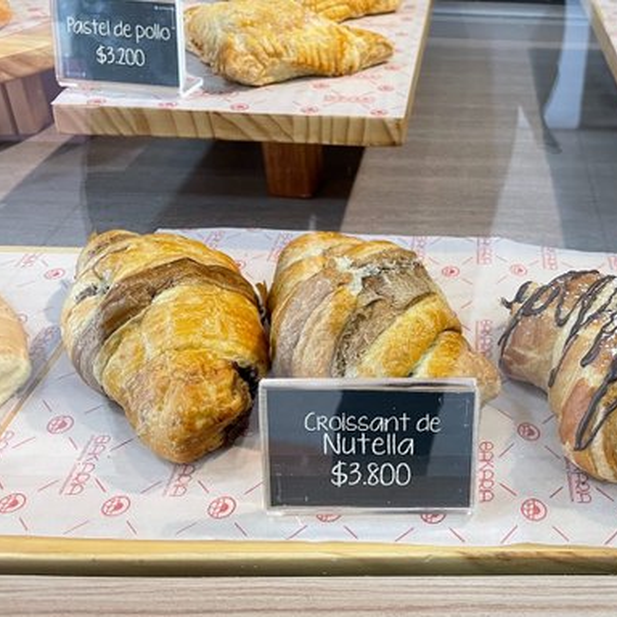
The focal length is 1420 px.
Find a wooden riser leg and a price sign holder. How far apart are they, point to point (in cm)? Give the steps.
Wooden riser leg: at (293, 169), depth ~ 91.2 cm
Price sign holder: at (368, 445), depth ~ 60.5 cm
Offset in the image plane ~ 16.7 cm
Depth offset = 91.2 - 60.5 = 30.7 cm
Straight-line distance = sqrt(offset in the image plane**2 + depth offset**2) = sqrt(16.7**2 + 30.7**2) = 34.9 cm
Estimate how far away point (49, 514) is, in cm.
61.5
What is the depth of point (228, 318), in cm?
66.5
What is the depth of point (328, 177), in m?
0.96
